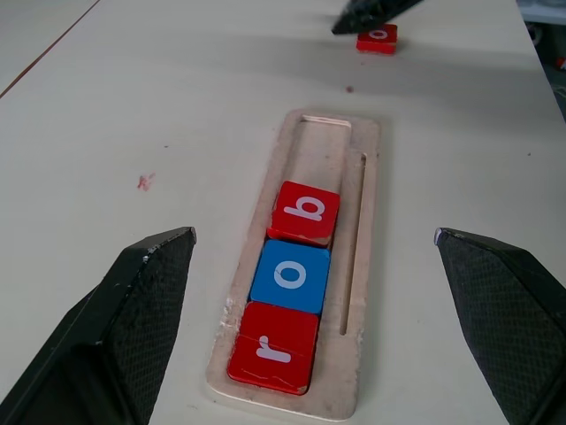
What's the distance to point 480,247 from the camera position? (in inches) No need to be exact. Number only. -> 3
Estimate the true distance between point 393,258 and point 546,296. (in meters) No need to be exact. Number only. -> 0.11
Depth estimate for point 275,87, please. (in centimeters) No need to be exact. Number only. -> 24
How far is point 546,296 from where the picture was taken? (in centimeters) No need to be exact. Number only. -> 6
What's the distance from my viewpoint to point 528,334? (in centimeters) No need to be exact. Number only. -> 7
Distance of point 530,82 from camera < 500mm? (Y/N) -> Y.
